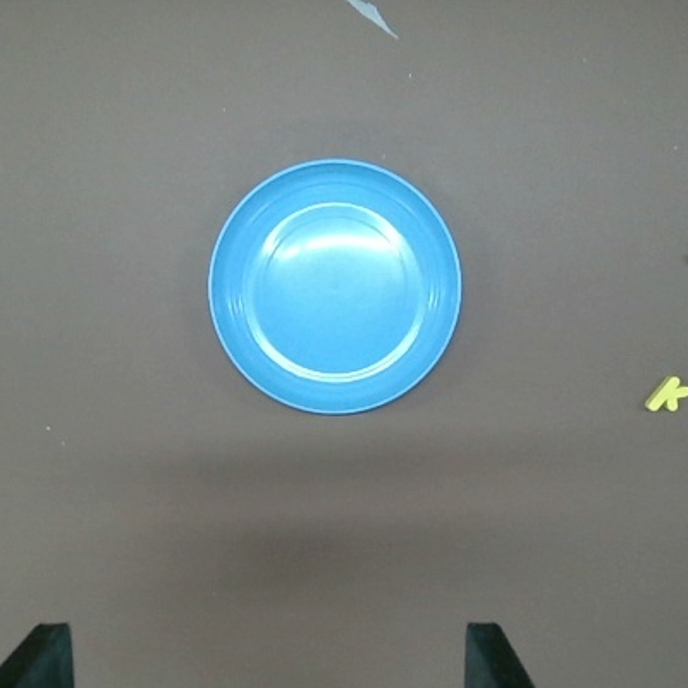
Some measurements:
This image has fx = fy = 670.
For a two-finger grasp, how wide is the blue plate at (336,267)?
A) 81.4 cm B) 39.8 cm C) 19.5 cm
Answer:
C) 19.5 cm
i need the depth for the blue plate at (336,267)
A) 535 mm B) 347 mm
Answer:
A) 535 mm
